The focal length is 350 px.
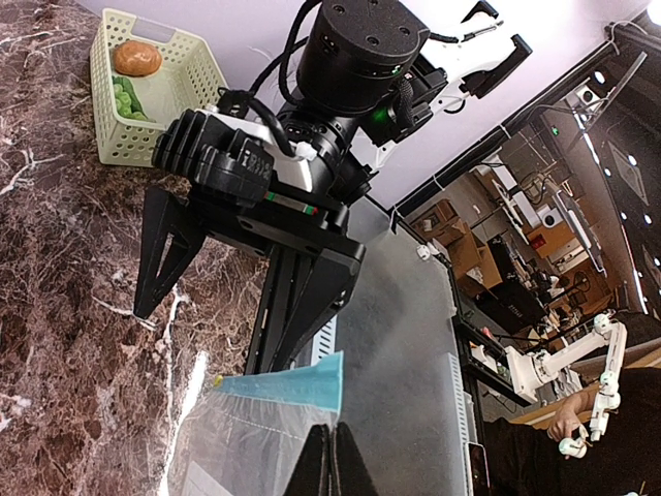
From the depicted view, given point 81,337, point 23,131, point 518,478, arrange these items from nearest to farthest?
point 81,337
point 23,131
point 518,478

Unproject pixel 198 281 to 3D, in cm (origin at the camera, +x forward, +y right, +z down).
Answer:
(39.4, -14.2, 3.8)

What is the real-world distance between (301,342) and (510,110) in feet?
2.459

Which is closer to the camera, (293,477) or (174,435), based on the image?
(293,477)

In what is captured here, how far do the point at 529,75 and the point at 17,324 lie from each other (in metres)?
0.930

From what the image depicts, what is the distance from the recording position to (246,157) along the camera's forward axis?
0.124m

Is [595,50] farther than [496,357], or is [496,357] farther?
[496,357]

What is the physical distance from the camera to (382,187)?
0.843 meters

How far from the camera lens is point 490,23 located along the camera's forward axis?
0.330 meters

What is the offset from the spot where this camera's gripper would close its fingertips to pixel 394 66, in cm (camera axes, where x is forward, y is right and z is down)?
(7.3, 3.5, -14.9)

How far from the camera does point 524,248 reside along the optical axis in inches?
150.67

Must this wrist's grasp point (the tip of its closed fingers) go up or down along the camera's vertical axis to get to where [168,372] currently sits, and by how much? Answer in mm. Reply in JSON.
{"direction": "down", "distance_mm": 65}

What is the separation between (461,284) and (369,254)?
289.0 centimetres

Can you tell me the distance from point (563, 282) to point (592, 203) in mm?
1065

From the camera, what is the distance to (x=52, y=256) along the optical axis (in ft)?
0.908

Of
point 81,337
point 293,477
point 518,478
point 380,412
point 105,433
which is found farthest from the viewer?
point 518,478

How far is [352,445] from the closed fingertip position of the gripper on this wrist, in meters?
0.019

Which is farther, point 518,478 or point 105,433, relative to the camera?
point 518,478

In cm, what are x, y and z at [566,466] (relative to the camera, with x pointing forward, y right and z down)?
(68.0, 67.2, 59.5)

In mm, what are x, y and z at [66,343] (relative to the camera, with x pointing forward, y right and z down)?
(250, -225, 83)

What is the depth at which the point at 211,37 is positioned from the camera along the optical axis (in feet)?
2.020

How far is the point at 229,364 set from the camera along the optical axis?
362 mm

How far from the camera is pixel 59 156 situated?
0.330 meters

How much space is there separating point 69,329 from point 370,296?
18.90 inches

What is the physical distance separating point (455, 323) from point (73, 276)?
0.782 meters

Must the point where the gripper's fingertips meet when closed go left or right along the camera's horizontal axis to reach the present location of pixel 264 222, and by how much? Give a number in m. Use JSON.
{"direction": "left", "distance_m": 0.032}

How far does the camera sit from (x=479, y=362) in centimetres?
75.5
